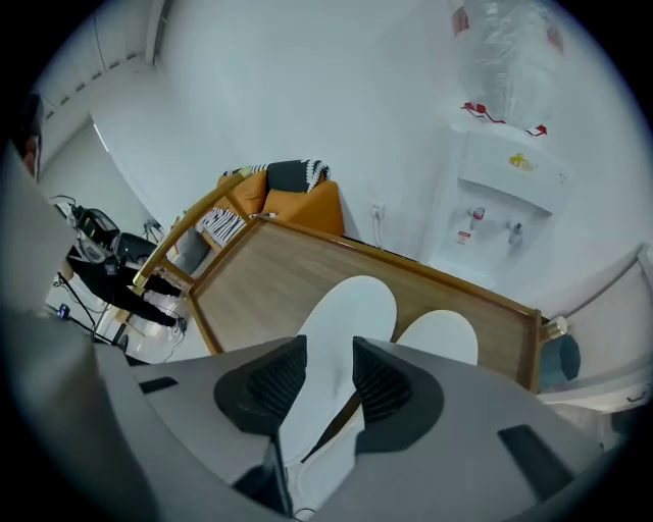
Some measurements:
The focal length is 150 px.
Prompt: Any idea how far the point at (x=227, y=141) is from the brown wooden table at (x=260, y=280)? (Unit: meters)
Response: 1.597

Prompt: i need the depth for the spot at (x=347, y=311)
(Unit: meters)
Response: 0.183

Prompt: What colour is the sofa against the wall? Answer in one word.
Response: Orange

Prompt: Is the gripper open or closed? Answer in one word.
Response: Open

Prompt: Could you check if the brown wooden table at (x=260, y=280) is closer to the camera than 0.2 m? Write 1 for yes and 0 for no.
Response: 0

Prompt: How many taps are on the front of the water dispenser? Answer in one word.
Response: Two

Prompt: Given 1 m, is the point at (x=309, y=127) nearer the camera than that? Write 1 for yes and 0 for no.
Response: 1

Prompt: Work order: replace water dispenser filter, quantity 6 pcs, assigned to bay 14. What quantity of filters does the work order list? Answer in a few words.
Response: 6 pcs

